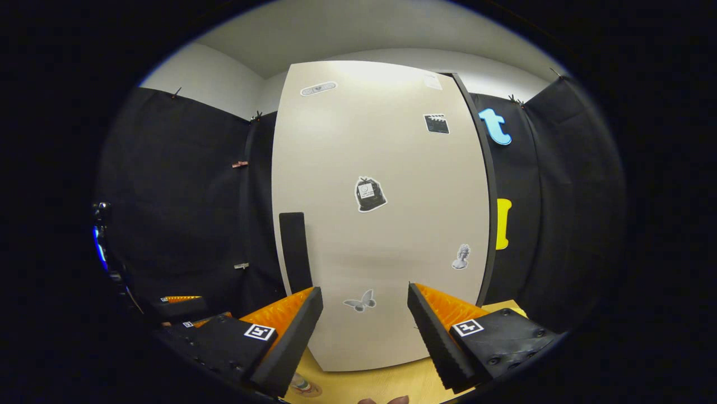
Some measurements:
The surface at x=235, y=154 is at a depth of 0.667 m.
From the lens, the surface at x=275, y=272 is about 0.699 m away.
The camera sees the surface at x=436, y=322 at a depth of 0.075 m.
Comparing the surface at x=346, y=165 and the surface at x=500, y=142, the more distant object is the surface at x=500, y=142.
